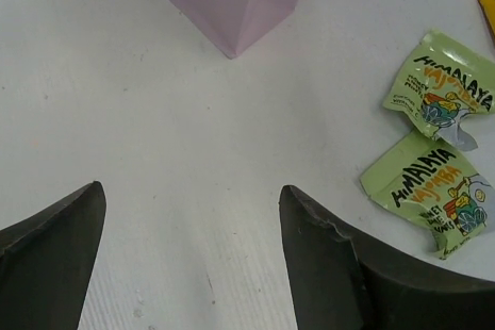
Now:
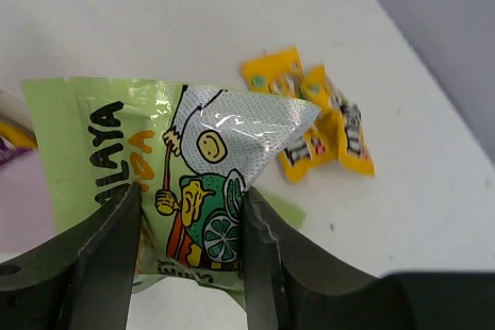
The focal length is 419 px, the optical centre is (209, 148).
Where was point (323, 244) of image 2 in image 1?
out of view
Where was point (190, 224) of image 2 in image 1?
moved
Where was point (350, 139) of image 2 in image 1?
out of view
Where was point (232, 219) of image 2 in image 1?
moved
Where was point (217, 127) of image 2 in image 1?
out of view
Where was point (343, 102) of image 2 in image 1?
out of view
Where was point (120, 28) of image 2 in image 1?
out of view
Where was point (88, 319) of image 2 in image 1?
on the gripper
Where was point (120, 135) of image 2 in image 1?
moved
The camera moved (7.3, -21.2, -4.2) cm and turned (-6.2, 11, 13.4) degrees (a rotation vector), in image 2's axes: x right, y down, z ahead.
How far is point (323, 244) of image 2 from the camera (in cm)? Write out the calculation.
In image 1: out of view, so can't triangulate
Estimated depth ≈ 43.8 cm
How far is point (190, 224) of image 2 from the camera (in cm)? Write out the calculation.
In image 1: it moved, so can't triangulate
Estimated depth ≈ 13.8 cm
